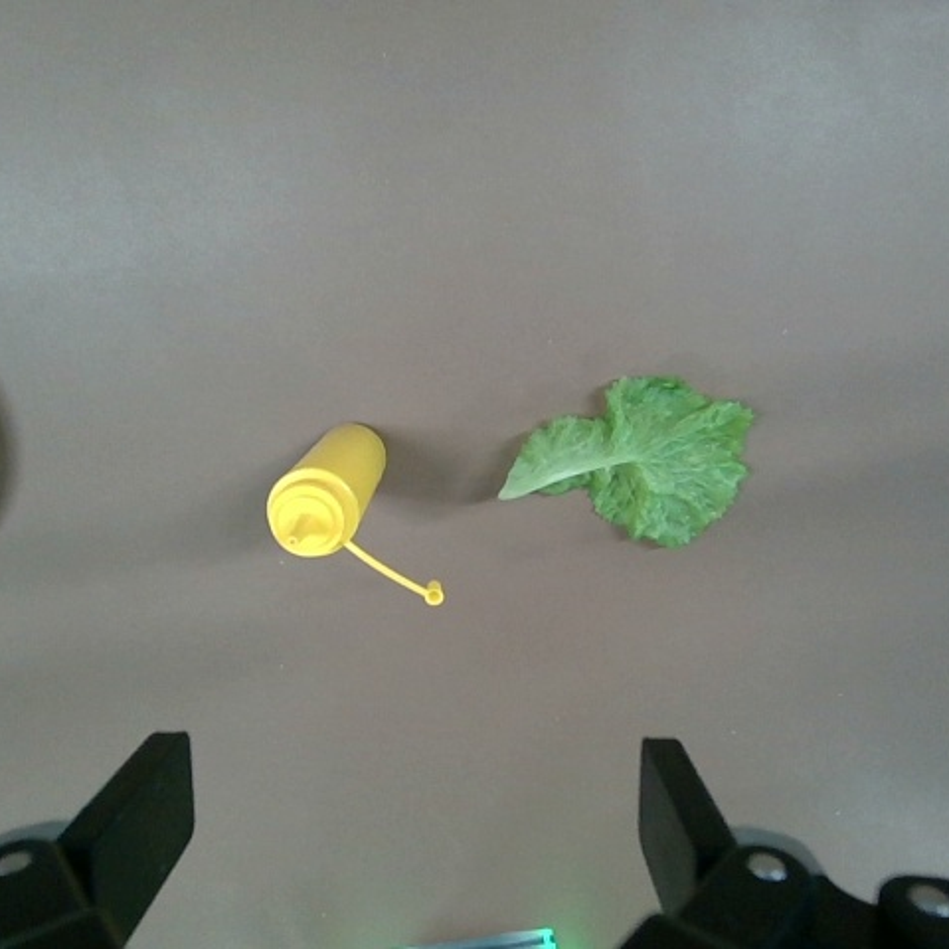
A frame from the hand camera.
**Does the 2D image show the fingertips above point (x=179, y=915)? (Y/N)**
Y

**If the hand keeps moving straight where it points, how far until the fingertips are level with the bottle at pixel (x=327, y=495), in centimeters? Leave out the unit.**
22.4

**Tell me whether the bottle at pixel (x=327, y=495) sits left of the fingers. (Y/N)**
Y

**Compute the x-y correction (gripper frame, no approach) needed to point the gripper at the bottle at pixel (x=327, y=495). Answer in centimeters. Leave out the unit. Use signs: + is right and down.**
[-6.0, -2.5]

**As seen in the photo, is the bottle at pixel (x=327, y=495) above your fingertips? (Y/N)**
Y

